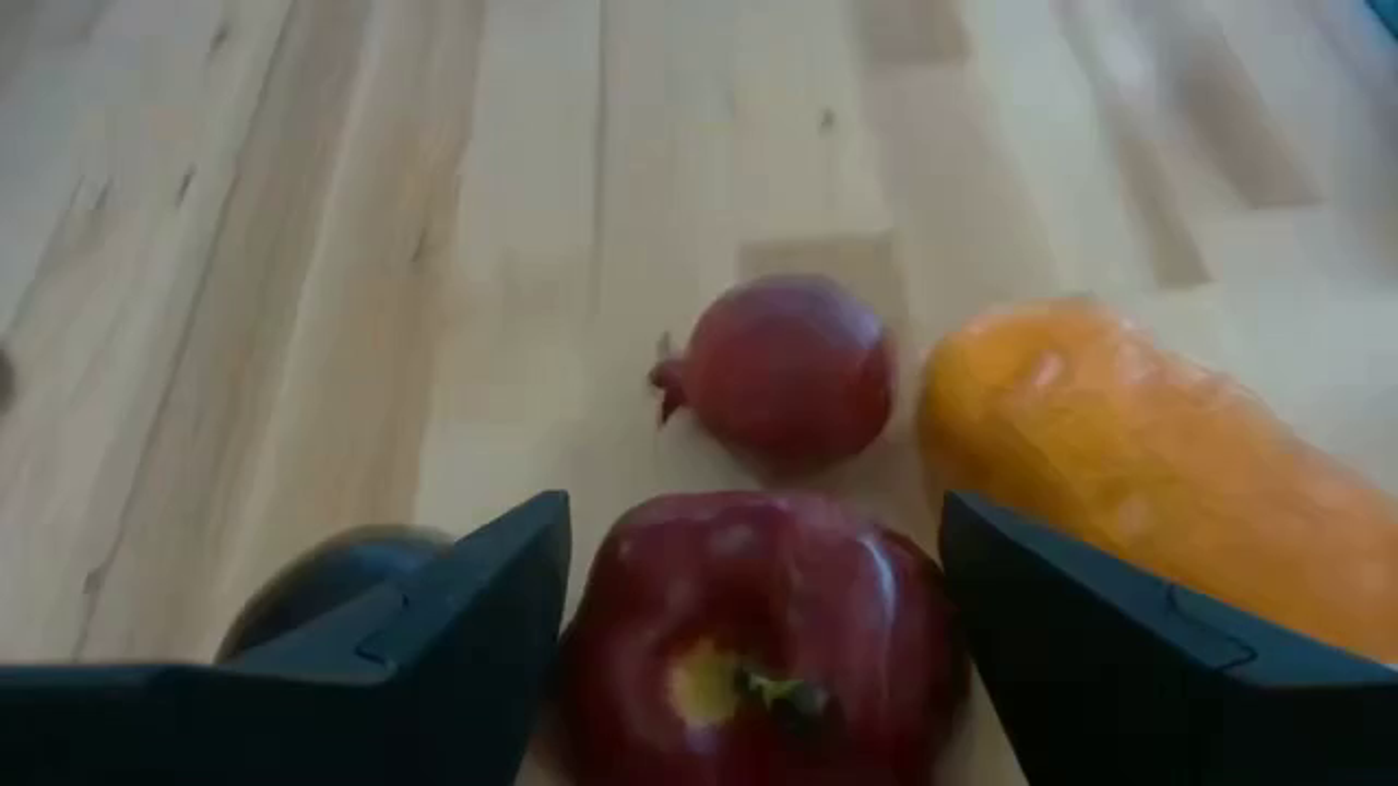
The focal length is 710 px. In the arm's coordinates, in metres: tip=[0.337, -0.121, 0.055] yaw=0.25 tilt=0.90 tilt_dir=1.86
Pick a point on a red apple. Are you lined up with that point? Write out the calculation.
Red apple: at (752, 634)
Going straight down, the gripper lands at: (769, 523)
Gap right in the image ≈ -0.003 m
Gap up in the image ≈ -0.020 m
Image right, in the arm's axes = (cos(yaw), sin(yaw)) = (cos(0.25), sin(0.25)) = (0.969, 0.247)
Image up, in the arm's axes = (-sin(yaw), cos(yaw)) = (-0.247, 0.969)
Move = gap right * image right + gap up * image up = -0.003 * (0.969, 0.247) + (-0.020) * (-0.247, 0.969) = (0.002, -0.020) m
Goal = tip + move = (0.337, -0.121) + (0.002, -0.020) = (0.339, -0.141) m
Length of the move = sqrt(0.002^2 + (-0.020)^2) = 0.02010 m
Lined up (within 0.02 m)? 0.02010 >= 0.02, so no
